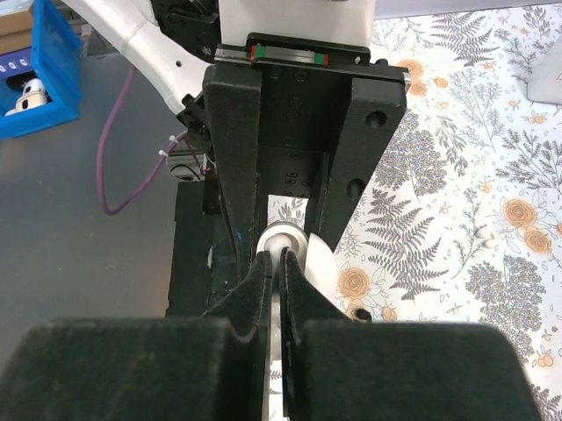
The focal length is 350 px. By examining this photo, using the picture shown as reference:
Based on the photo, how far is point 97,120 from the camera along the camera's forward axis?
597 mm

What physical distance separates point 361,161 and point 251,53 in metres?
0.061

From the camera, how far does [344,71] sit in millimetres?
129

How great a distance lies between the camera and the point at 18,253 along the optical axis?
51.8 cm

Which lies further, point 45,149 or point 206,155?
point 45,149

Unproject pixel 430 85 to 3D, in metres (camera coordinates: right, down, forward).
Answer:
(0.237, -0.204, 0.542)

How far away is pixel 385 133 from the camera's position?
13.5cm

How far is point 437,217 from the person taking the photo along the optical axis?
18.12 inches

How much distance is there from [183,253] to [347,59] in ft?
1.318

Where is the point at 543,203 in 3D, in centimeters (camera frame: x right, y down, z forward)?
(34.7, -1.5, 45.1)

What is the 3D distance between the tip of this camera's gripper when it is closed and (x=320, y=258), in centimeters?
1.8

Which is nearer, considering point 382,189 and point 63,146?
point 382,189

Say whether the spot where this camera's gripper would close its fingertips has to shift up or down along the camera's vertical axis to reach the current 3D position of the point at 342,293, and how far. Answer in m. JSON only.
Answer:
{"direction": "down", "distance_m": 0.081}

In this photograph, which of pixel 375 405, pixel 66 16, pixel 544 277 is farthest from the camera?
pixel 66 16

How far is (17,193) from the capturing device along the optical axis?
0.560 meters

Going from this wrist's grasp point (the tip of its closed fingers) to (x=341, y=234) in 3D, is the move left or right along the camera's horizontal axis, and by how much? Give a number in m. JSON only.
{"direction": "right", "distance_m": 0.029}

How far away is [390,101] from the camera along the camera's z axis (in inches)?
4.95

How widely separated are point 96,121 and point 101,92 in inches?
2.53

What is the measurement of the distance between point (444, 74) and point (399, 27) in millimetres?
126

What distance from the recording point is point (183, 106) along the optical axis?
0.391m

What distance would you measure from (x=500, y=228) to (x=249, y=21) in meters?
0.442

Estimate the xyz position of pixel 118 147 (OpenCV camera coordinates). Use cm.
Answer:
(-27.1, -11.1, 56.9)

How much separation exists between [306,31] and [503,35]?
60.3cm

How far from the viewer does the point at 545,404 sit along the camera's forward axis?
1.210 ft

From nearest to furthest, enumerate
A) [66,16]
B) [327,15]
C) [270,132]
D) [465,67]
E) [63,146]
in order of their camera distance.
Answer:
[327,15], [270,132], [465,67], [63,146], [66,16]

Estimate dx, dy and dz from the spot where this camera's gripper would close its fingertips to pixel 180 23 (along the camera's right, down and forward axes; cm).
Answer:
(-6.7, -14.9, 8.3)
